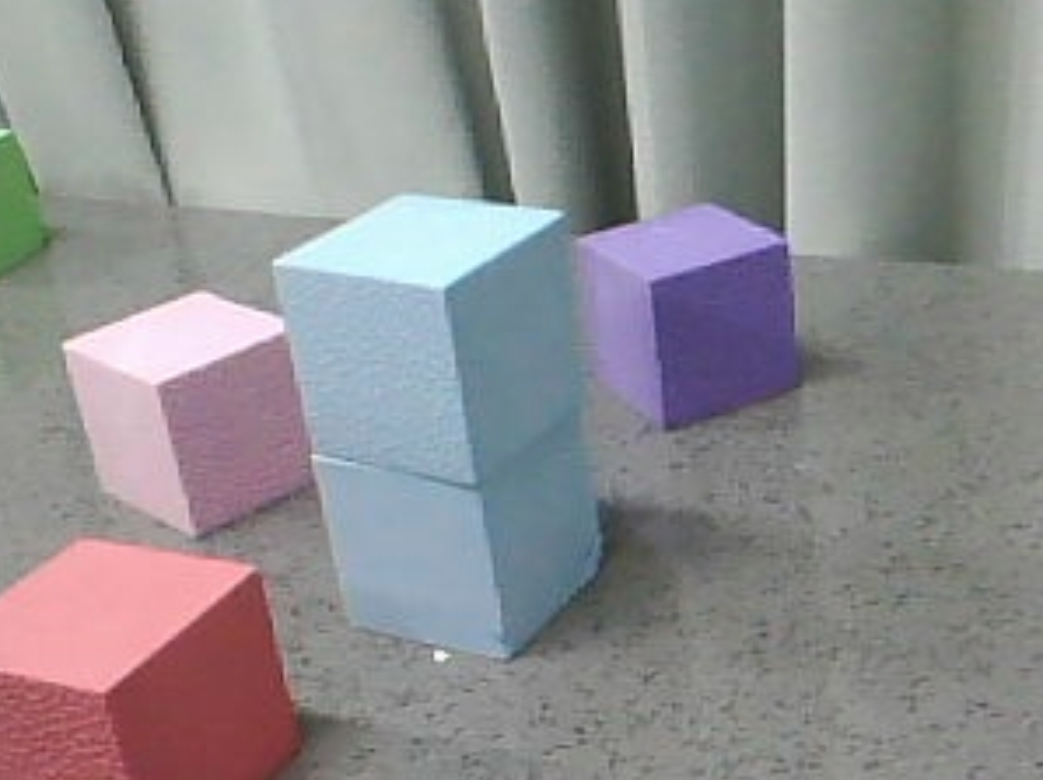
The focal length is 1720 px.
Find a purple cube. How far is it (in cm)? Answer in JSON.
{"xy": [691, 288], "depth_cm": 62.1}
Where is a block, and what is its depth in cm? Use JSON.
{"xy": [113, 701], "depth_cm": 41.5}
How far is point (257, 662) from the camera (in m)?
0.464
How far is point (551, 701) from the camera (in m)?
0.497
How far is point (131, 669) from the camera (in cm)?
42.0
